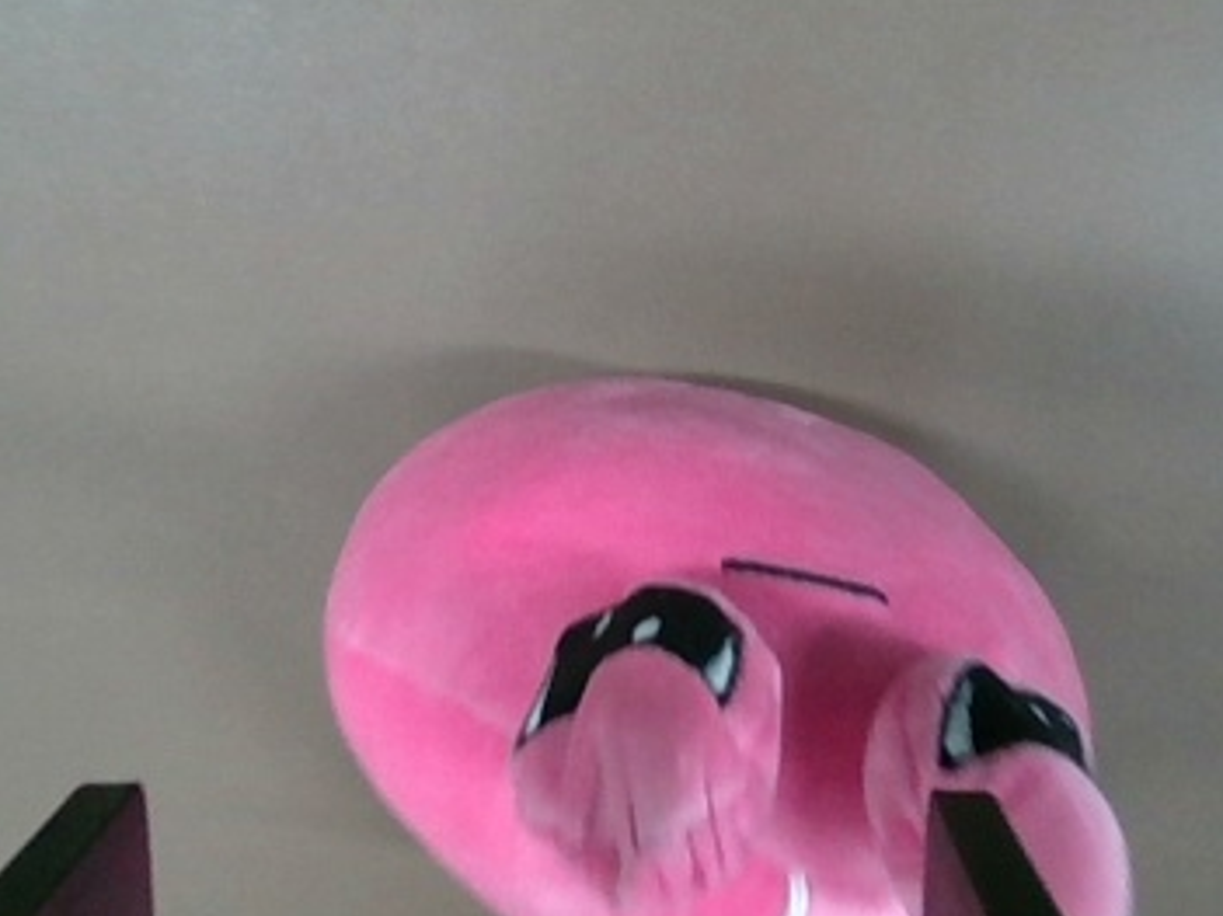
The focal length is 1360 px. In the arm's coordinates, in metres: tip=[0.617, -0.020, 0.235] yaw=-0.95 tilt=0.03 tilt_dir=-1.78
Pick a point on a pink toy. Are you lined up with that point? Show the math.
Pink toy: pixel (667, 642)
Going straight down, the gripper lands at: (555, 660)
Offset right in the picture ≈ 0.020 m
Offset up in the picture ≈ 0.004 m
Picture right, in the arm's axes = (cos(yaw), sin(yaw)) = (cos(-0.95), sin(-0.95)) = (0.582, -0.813)
Picture up, in the arm's axes = (-sin(yaw), cos(yaw)) = (0.813, 0.582)
Move = offset right × picture right + offset up × picture up = 0.020 × (0.582, -0.813) + 0.004 × (0.813, 0.582) = (0.015, -0.014) m
Target = tip + move = (0.617, -0.020) + (0.015, -0.014) = (0.632, -0.034) m
Length of the move = √(0.015² + (-0.014)²) = 0.021 m
Lined up (within 0.02 m)? 0.021 ≥ 0.02, so no
